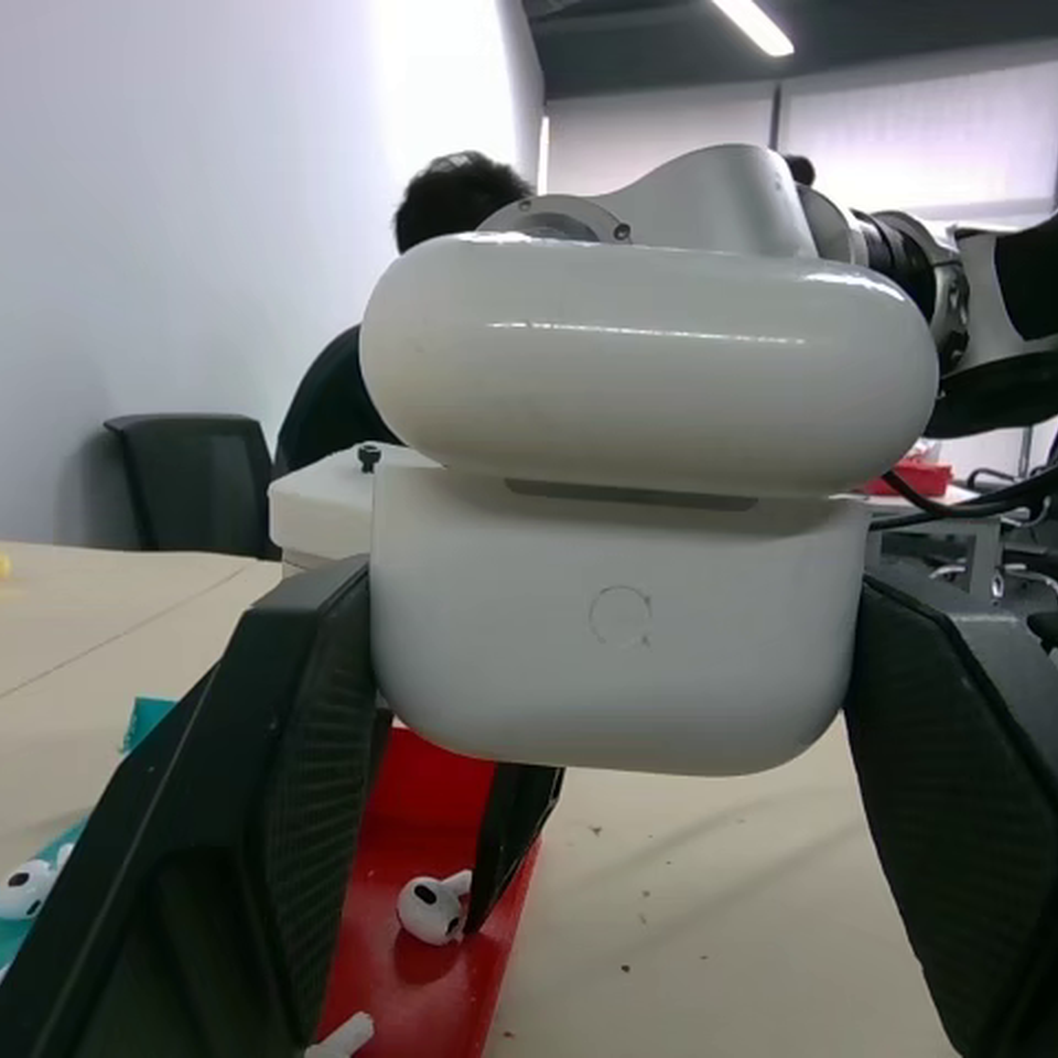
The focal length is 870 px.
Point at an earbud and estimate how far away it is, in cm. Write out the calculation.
Location: (430, 904)
Endpoints: (434, 878), (434, 944)
Size in pixels = 944 - 878 = 66 px
Physical size ≈ 1.7 cm
Distance from the camera = focal length * physical size / size in pixels = 870 * 1.7 / 66 = 22.4 cm
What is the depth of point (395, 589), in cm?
8.8
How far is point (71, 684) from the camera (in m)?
0.434
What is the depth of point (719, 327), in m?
0.074
